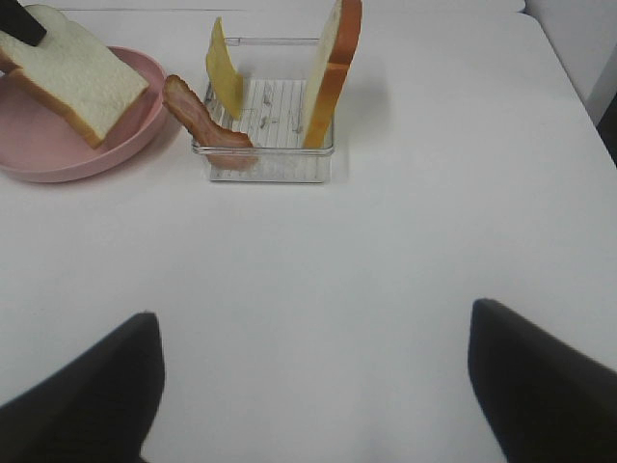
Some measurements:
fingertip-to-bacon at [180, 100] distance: 356mm
